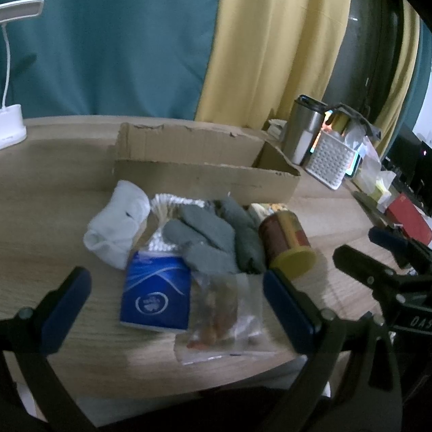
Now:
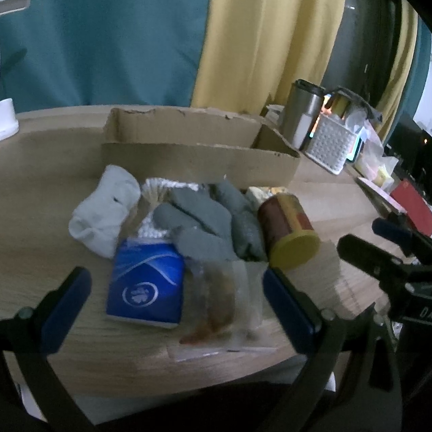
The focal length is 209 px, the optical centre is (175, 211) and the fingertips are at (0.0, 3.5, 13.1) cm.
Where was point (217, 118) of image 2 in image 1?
[222, 135]
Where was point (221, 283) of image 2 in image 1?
[226, 293]
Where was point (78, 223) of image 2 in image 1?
[93, 236]
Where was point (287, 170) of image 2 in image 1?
[288, 188]
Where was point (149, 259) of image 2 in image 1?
[159, 271]
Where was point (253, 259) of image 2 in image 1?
[254, 272]
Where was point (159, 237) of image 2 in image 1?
[168, 251]
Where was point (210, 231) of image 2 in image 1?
[215, 246]
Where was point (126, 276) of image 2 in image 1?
[138, 287]
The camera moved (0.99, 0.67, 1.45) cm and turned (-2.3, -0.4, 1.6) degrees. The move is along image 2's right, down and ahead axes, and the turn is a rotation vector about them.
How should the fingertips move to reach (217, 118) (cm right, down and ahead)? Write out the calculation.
Same point in image 1: (222, 135)
Lens distortion: too large to triangulate
Depth by eye ≈ 30.4 cm
Right of the camera ≈ 6.7 cm
Down from the camera ≈ -14.8 cm
From the fingertips = (right, down, depth) - fingertips = (6.7, -14.8, 30.4) - (0.0, 3.5, 13.1) = (6.7, -18.3, 17.3) cm
Between the fingers? no
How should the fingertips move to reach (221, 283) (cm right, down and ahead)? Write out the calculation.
Same point in image 1: (226, 293)
Lens distortion: small
With the camera's turn undone = (226, 293) rotated by (2.3, 0.4, -1.6) degrees = (229, 282)
Parallax in x = 229 - 221 = 8 px, too small to triangulate
Depth by eye ≈ 15.9 cm
Right of the camera ≈ 3.8 cm
Down from the camera ≈ 5.8 cm
From the fingertips = (right, down, depth) - fingertips = (3.8, 5.8, 15.9) - (0.0, 3.5, 13.1) = (3.8, 2.3, 2.8) cm
Between the fingers? no
